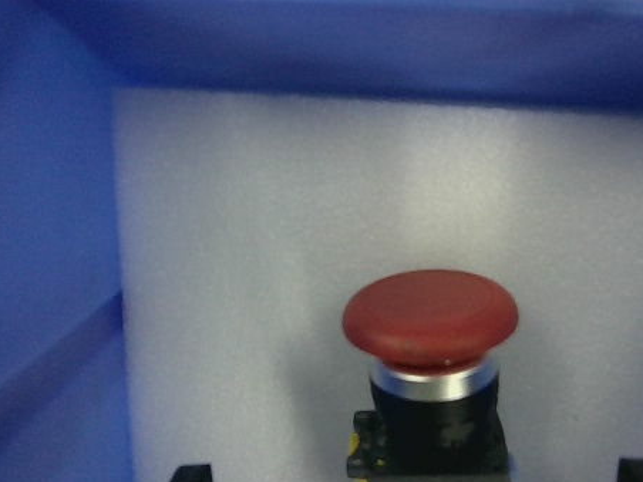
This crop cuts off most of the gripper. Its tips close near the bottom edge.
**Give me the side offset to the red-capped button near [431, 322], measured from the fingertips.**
Right 0.3 cm

